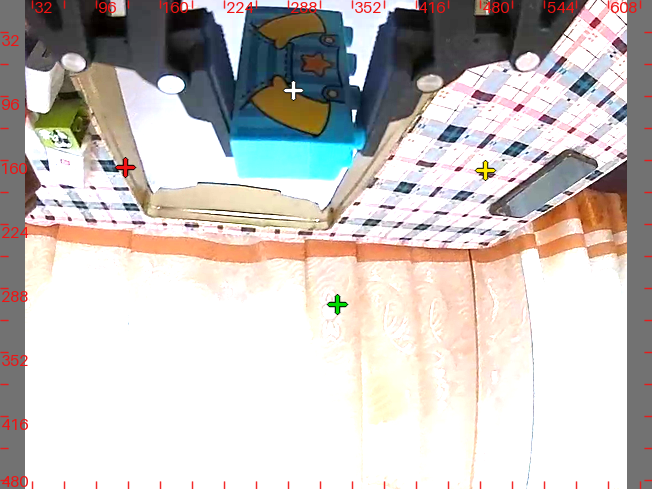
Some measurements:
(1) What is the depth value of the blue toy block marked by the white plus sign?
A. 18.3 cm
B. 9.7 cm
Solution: B
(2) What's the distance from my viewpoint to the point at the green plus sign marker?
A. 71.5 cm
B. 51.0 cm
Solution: B
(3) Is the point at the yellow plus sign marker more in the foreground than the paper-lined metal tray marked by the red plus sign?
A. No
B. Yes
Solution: A
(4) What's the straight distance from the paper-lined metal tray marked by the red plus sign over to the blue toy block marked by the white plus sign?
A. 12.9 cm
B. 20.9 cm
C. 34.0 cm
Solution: B
